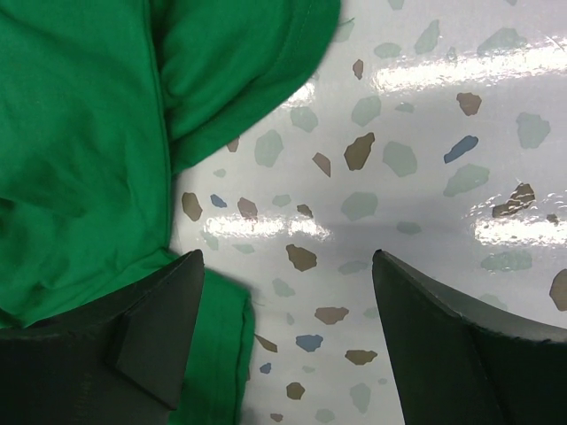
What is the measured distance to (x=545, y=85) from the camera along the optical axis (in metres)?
0.139

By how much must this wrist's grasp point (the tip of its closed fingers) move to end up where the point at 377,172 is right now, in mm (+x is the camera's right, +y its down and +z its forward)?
(45, -41, 24)

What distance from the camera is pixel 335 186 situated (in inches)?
7.20

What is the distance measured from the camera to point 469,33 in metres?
0.144

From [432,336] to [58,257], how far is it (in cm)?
28.7

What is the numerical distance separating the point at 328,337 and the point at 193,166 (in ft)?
0.434

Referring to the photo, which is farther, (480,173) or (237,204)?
(237,204)

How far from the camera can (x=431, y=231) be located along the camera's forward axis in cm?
17.1

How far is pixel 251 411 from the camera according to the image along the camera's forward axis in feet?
0.827

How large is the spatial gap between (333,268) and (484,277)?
76 millimetres

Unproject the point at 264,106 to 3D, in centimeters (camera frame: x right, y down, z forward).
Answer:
(-1.4, -5.8, 18.2)

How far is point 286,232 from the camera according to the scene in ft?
0.659

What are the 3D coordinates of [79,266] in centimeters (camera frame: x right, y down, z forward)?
(-16.2, 3.7, 26.5)

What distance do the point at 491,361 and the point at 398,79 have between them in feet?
0.432

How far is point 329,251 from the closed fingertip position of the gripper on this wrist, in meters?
0.051

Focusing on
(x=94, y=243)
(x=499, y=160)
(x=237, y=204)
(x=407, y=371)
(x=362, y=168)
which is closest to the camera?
(x=407, y=371)

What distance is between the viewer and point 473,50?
145 millimetres

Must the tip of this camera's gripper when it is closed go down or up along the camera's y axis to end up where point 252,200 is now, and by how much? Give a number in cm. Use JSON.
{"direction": "up", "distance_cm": 2.8}

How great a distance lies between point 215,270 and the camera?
0.749 ft

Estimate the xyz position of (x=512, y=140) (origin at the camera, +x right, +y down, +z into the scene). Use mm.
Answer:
(96, -33, 148)

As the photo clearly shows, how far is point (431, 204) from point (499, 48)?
71mm

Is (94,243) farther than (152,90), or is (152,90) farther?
(94,243)

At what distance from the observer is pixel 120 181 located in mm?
216

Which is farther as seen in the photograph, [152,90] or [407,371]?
[152,90]

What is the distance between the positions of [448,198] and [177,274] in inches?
4.94

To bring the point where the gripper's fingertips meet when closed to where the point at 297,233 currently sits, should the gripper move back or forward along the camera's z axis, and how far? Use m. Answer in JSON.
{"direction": "forward", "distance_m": 0.049}

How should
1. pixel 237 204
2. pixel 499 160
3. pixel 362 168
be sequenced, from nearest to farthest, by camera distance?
pixel 499 160 → pixel 362 168 → pixel 237 204
